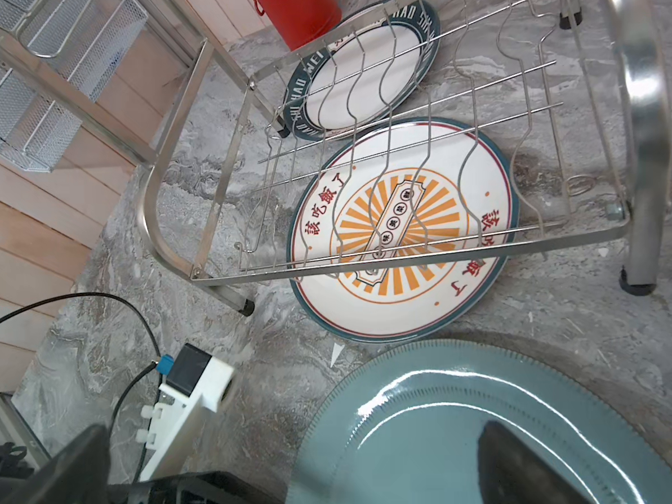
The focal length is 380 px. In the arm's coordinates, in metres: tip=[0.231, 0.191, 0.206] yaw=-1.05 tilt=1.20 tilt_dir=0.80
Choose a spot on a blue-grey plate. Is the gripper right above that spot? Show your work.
Blue-grey plate: pixel (450, 453)
Where the gripper would land: (476, 491)
Error right in the picture: about -0.009 m
Error up in the picture: about 0.018 m
Picture right, in the arm's axes = (cos(yaw), sin(yaw)) = (cos(-1.05), sin(-1.05)) = (0.498, -0.867)
Picture up, in the arm's axes = (-sin(yaw), cos(yaw)) = (0.867, 0.498)
Move = error right * picture right + error up * picture up = -0.009 * (0.498, -0.867) + 0.018 * (0.867, 0.498) = (0.011, 0.017) m
Target = tip + move = (0.231, 0.191) + (0.011, 0.017) = (0.242, 0.208) m
Length of the move = sqrt(0.011^2 + 0.017^2) = 0.02025 m
Lined up (within 0.02 m)? 0.02025 >= 0.02, so no
